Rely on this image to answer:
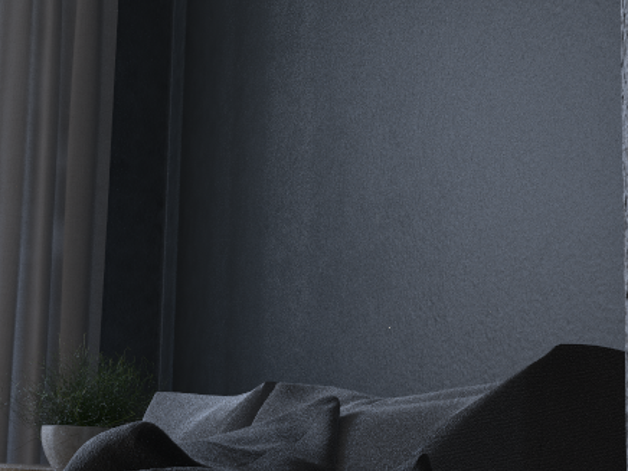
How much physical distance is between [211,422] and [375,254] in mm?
496

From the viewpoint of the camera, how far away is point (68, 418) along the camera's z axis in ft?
10.6

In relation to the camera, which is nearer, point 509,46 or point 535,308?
point 535,308

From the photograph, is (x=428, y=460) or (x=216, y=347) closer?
(x=428, y=460)

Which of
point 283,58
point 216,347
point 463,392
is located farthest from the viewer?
point 216,347

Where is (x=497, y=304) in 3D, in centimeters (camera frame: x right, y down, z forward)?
(27, 10, 197)

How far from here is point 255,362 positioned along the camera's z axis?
10.4ft

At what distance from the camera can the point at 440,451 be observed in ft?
4.14

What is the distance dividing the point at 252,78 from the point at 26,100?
0.98 meters

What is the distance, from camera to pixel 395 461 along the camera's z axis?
4.32 feet

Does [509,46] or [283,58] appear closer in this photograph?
[509,46]

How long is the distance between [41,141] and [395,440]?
2.88 m

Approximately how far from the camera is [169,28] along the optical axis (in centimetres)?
446

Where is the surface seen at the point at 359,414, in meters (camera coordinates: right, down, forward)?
(0.05, 0.22, 1.60)

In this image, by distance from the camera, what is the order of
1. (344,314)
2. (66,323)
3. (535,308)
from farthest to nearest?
(66,323) → (344,314) → (535,308)

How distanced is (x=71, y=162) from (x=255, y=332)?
1.17 meters

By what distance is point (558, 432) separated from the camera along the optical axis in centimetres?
122

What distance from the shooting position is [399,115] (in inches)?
94.4

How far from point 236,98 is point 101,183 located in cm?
78

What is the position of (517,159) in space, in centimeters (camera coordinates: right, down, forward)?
(30, -11, 194)

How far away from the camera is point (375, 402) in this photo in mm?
1748

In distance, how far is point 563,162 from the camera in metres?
1.81

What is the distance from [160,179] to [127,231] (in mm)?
216
